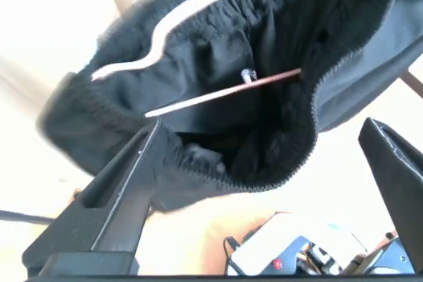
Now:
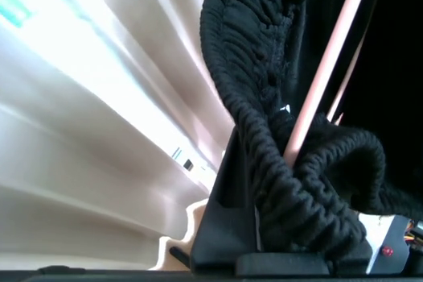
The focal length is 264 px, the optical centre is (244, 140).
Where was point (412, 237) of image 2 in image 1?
[305, 257]
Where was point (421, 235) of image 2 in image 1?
[314, 259]
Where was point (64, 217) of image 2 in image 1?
out of view
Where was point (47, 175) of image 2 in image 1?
out of view
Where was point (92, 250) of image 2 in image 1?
out of view
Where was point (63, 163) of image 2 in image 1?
out of view
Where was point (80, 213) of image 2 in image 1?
out of view
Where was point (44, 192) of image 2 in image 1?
out of view
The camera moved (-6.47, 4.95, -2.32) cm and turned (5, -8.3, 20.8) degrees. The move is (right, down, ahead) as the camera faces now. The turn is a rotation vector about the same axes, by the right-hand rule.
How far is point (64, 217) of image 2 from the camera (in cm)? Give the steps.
In image 1: out of view, so can't triangulate
Depth by eye: about 66.3 cm
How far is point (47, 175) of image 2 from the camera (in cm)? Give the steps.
In image 1: out of view, so can't triangulate
Depth by eye: about 57.2 cm
